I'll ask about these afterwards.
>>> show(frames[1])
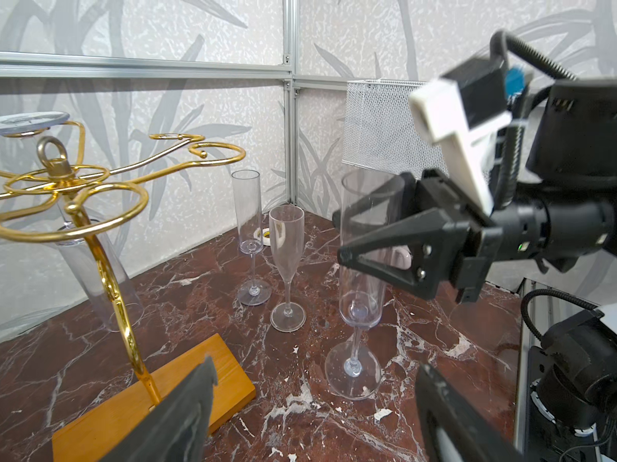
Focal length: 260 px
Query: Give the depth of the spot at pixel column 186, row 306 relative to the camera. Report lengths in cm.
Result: 52.1 centimeters
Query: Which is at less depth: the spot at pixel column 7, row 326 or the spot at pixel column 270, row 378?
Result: The spot at pixel column 270, row 378
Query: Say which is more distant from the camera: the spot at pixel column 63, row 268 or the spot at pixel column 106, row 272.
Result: The spot at pixel column 63, row 268
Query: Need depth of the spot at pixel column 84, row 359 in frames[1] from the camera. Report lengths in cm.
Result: 42.4 centimeters
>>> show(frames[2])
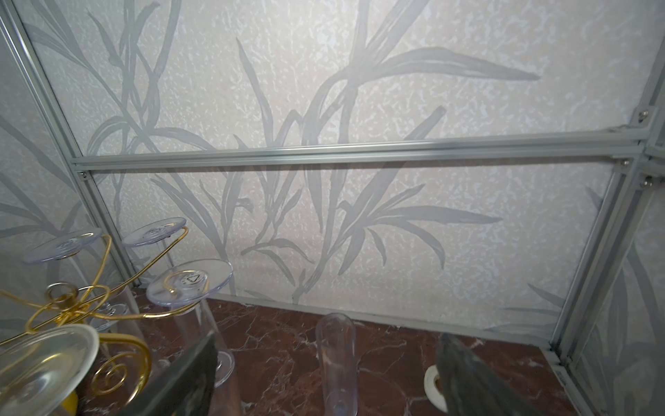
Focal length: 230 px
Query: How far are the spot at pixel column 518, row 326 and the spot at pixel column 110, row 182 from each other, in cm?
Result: 110.9 centimeters
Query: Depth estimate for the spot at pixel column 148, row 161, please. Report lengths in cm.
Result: 56.8 centimeters
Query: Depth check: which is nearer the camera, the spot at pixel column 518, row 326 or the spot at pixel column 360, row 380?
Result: The spot at pixel column 360, row 380
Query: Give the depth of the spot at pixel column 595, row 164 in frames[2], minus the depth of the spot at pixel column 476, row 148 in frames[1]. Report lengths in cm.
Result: 21.7 centimeters
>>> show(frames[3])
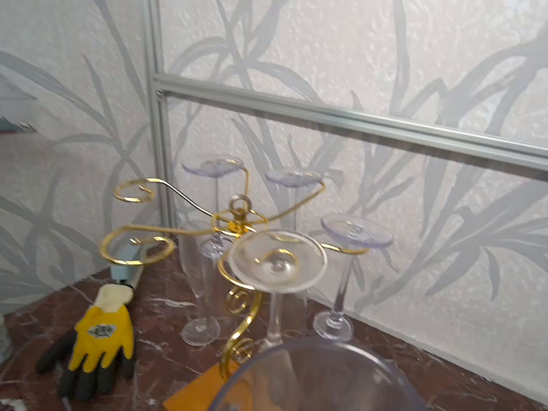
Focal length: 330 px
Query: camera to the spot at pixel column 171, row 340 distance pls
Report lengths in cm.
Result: 63.1 centimeters
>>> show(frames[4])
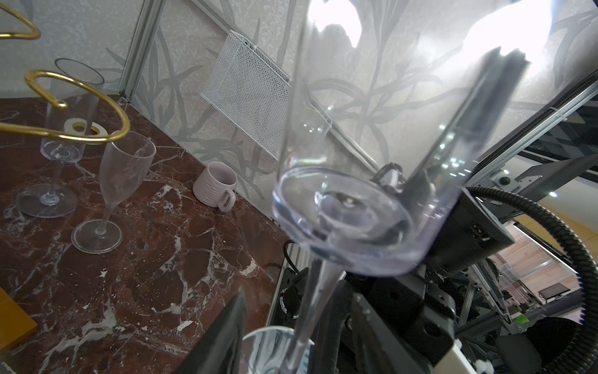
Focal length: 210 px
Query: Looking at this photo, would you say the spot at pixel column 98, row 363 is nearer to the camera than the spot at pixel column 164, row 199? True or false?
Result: True
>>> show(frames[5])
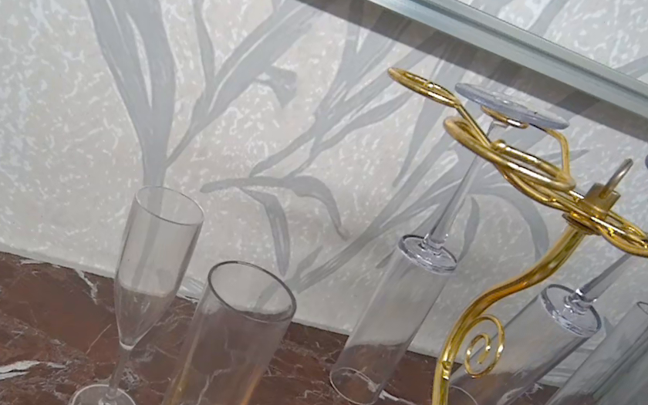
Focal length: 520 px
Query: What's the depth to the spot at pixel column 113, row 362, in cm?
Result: 48.6 centimeters
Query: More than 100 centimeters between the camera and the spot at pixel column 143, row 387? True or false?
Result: False
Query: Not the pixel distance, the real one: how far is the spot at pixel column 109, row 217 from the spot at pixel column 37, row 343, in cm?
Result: 20.1 centimeters
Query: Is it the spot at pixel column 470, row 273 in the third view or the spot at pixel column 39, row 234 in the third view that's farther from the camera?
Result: The spot at pixel column 39, row 234 in the third view
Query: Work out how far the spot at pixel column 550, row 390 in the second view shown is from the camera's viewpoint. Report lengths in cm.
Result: 40.7 centimeters
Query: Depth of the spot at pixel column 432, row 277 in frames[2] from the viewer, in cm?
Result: 53.3 centimeters
